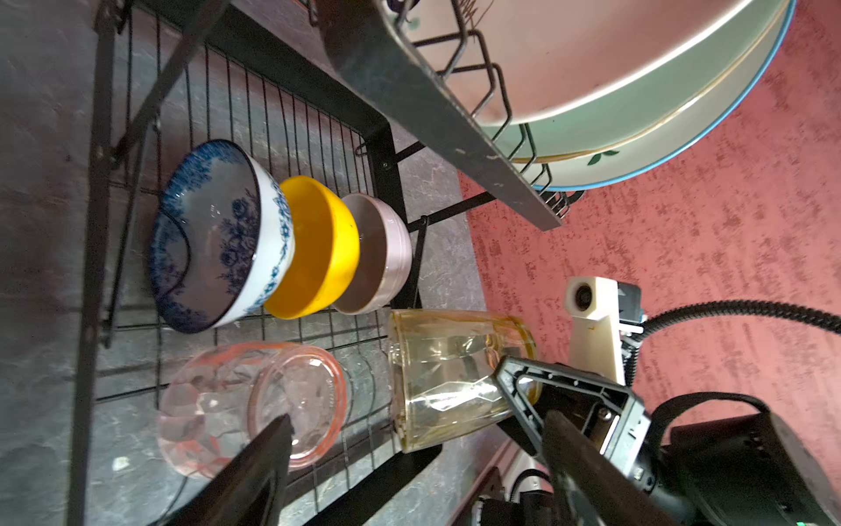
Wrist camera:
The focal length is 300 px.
(1) To find the dish rack located at [234, 86] in a copy of this photo rotated 180 degrees, should you look on the right or left?
Solution: right
(2) Pushed sideways the long way to the frame's border, which border does the blue-white bowl located at [223, 238] hit, right or left?
Solution: right
